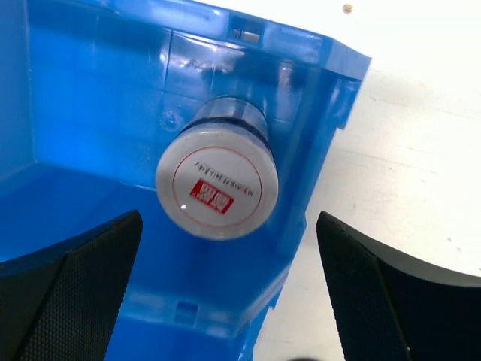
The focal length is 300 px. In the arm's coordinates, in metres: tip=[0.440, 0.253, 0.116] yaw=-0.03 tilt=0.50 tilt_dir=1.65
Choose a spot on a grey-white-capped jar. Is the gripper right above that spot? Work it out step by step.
Grey-white-capped jar: pixel (217, 179)
Where the gripper would land: (228, 215)
Error right in the image: about -0.005 m
Error up in the image: about 0.020 m
Image right, in the arm's axes = (cos(yaw), sin(yaw)) = (cos(-0.03), sin(-0.03)) = (1.000, -0.030)
Image up, in the arm's axes = (-sin(yaw), cos(yaw)) = (0.030, 1.000)
Move = error right * image right + error up * image up = -0.005 * (1.000, -0.030) + 0.020 * (0.030, 1.000) = (-0.004, 0.020) m
Goal = tip + move = (0.440, 0.253) + (-0.004, 0.020) = (0.436, 0.273) m
Length of the move = sqrt((-0.004)^2 + 0.020^2) = 0.02040 m
Lined up (within 0.02 m)? 0.02040 >= 0.02, so no
